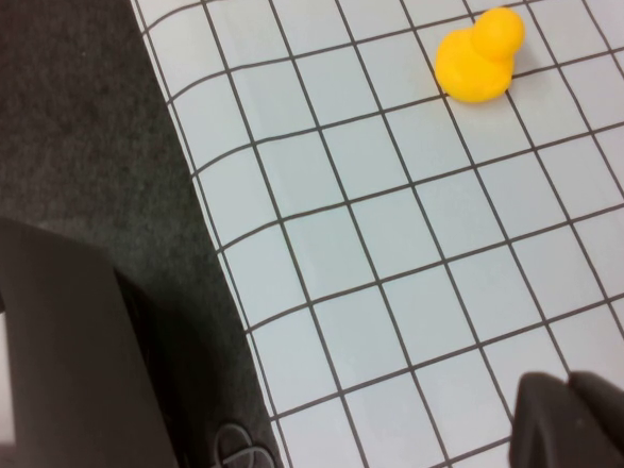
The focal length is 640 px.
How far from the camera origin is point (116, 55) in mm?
1289

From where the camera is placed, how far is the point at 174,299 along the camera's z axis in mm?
1169

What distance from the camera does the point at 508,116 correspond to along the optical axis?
39.8 centimetres

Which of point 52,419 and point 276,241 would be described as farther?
point 52,419

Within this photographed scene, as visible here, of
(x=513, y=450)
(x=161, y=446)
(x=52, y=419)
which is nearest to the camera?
(x=513, y=450)

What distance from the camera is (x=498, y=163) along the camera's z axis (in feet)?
1.273

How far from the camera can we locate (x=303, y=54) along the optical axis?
39.1 centimetres

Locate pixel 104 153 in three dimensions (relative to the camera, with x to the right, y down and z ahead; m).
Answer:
(-0.397, -0.154, 1.231)

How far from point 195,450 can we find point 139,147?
0.575 meters

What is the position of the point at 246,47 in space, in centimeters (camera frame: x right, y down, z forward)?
(-3.9, -11.2, 38.6)

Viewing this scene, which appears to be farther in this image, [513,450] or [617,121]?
[617,121]

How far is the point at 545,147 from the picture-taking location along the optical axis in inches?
15.58

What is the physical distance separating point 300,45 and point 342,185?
93 millimetres

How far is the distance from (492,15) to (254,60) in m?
0.139

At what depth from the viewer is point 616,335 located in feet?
1.199

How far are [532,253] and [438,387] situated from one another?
9.7cm

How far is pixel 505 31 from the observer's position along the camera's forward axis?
0.368m
